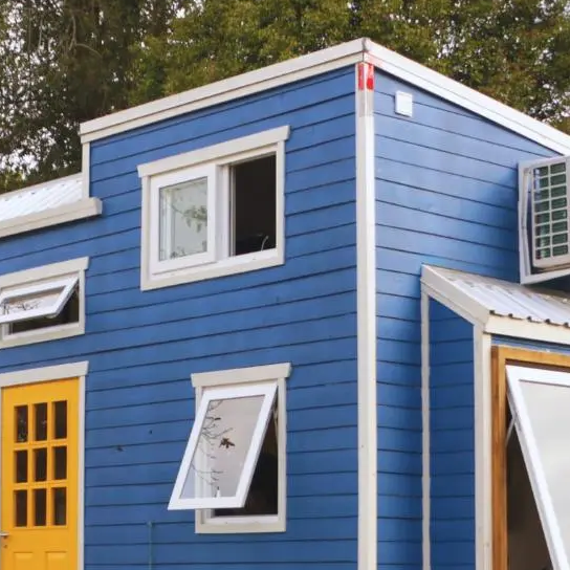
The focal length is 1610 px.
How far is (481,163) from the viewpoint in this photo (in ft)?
32.1

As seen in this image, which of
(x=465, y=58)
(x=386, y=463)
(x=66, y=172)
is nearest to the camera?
(x=386, y=463)

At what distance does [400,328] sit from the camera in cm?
890

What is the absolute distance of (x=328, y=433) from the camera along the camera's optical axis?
882 cm

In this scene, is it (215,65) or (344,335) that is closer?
(344,335)

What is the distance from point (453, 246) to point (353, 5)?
426 inches

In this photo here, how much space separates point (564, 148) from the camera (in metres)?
10.5

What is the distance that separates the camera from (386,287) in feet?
29.1

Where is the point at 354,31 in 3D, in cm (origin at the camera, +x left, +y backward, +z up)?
(-83, -1963, 304)

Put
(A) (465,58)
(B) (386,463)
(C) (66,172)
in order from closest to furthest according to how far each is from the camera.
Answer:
(B) (386,463), (A) (465,58), (C) (66,172)

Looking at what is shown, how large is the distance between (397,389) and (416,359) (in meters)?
0.23

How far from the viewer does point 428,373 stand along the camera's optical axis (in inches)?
350

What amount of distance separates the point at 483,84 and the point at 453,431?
1166 cm

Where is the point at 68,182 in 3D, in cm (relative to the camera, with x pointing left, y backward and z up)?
(163, -1208, 77)

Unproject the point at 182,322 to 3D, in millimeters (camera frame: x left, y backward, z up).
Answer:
(628, -9863, -228)

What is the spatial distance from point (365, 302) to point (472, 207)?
1.24m

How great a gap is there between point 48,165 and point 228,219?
14.6m

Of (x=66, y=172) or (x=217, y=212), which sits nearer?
(x=217, y=212)

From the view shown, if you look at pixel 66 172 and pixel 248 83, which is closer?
pixel 248 83

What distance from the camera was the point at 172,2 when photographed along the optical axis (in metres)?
24.5

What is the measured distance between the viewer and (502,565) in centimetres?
848

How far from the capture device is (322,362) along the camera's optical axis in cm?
893

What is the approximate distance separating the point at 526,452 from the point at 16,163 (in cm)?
1660
